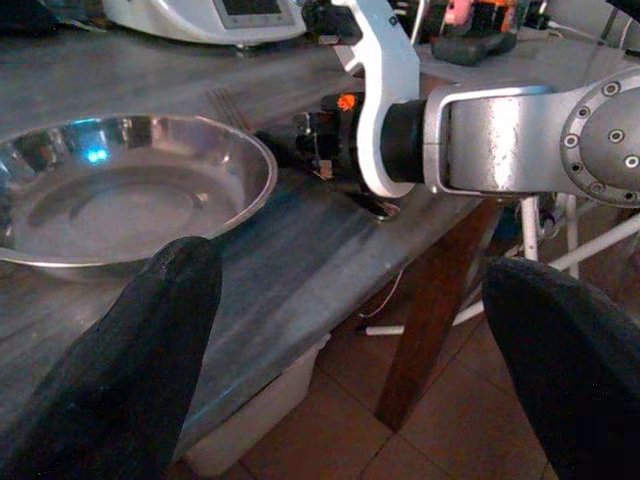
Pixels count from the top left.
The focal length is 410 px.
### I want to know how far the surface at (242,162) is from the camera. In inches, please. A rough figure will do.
Around 10 in.

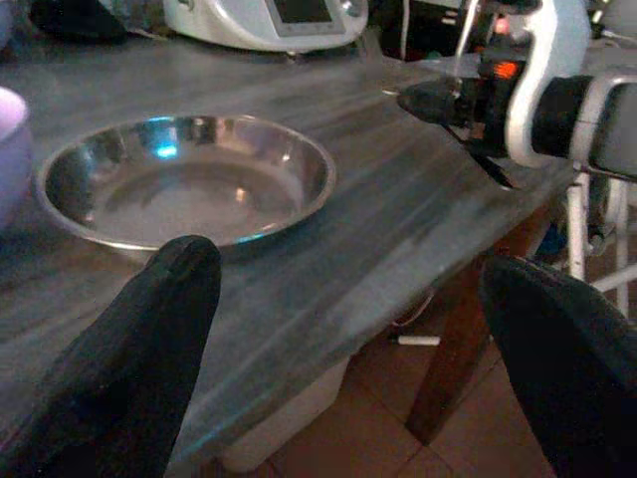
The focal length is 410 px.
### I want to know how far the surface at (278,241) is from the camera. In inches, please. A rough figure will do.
Around 8 in.

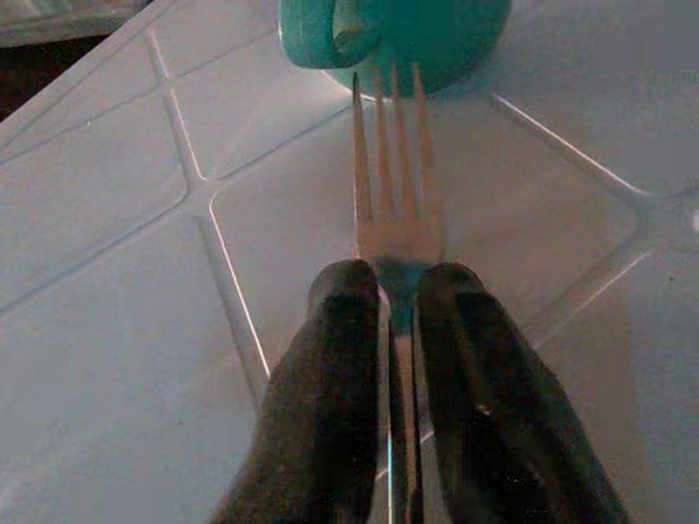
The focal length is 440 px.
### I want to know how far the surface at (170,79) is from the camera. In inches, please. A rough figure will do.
Around 8 in.

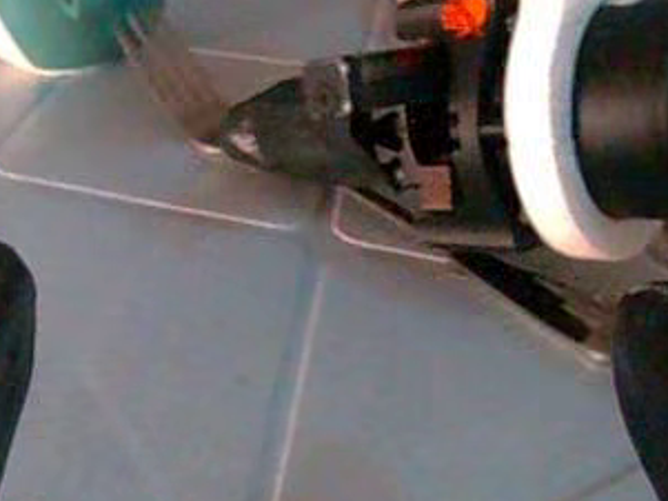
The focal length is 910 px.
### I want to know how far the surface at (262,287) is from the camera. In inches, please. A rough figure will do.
Around 9 in.

